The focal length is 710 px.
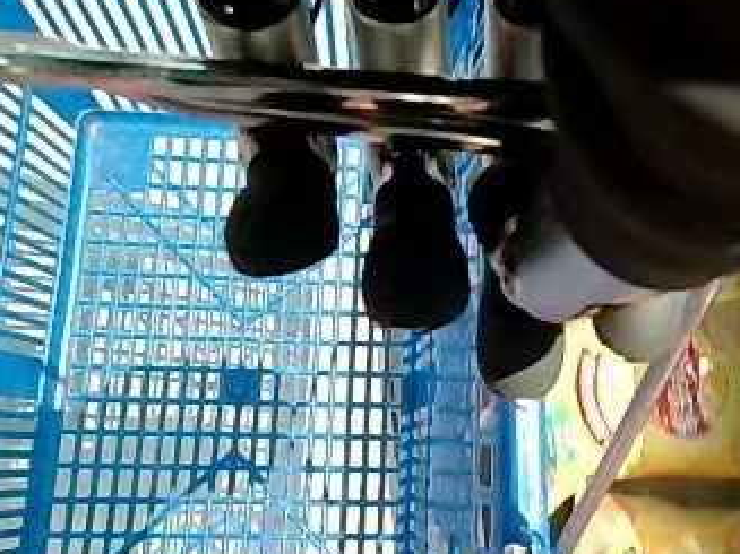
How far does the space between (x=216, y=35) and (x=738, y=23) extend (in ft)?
0.262

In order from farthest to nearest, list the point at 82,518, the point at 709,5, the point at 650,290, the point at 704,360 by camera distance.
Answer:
the point at 704,360 → the point at 82,518 → the point at 650,290 → the point at 709,5

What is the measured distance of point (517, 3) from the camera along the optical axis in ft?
0.355

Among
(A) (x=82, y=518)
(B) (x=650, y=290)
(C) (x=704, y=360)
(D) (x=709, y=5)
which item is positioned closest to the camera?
(D) (x=709, y=5)

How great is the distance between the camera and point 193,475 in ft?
1.330

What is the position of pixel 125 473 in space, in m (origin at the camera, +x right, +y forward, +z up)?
(-0.138, 0.404, -0.112)

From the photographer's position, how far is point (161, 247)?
1.405ft

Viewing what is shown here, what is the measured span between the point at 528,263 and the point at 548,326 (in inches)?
1.13

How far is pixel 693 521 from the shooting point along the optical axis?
0.623m

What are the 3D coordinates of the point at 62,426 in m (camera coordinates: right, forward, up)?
(-0.172, 0.405, -0.085)

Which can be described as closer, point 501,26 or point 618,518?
point 501,26

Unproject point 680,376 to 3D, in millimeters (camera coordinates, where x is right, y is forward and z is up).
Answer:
(291, 645, -94)

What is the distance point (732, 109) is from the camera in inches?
2.21

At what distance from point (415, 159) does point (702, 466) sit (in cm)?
60.1

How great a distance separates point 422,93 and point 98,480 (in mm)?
364

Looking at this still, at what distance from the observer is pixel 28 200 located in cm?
38.2

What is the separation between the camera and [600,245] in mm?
82

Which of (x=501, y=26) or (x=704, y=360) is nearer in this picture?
(x=501, y=26)

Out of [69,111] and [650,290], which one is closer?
[650,290]

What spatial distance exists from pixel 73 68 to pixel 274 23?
3.3 cm

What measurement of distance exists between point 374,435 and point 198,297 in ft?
0.434

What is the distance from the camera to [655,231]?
0.074 meters

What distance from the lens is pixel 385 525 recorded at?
0.404 metres
